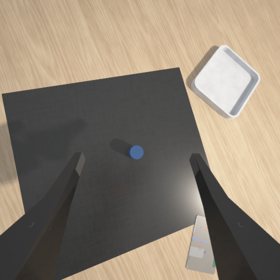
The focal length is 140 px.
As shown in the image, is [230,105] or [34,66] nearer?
[34,66]

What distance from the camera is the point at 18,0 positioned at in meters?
0.230

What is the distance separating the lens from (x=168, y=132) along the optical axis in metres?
0.248

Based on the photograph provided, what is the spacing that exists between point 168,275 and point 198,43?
1.426ft

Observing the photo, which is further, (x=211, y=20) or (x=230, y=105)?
(x=211, y=20)

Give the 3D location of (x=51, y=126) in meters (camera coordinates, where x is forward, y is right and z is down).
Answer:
(0.215, -0.140, -0.022)

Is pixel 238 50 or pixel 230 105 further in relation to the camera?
pixel 238 50

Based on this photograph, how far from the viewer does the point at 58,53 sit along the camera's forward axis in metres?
0.231

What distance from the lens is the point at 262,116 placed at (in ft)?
0.951

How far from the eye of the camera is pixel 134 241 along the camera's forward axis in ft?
0.706

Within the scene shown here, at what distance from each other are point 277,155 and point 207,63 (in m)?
0.241

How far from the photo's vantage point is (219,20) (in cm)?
30.2

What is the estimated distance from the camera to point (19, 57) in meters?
0.219

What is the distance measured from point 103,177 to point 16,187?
0.403 feet

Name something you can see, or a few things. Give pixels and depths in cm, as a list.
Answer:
- cylinder (135, 152): 20.2 cm
- tray (226, 82): 28.0 cm
- card (201, 249): 23.1 cm

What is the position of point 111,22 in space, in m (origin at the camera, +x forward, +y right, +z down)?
(0.255, -0.053, -0.221)

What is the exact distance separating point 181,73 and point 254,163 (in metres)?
0.233

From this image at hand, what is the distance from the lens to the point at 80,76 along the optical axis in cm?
23.3
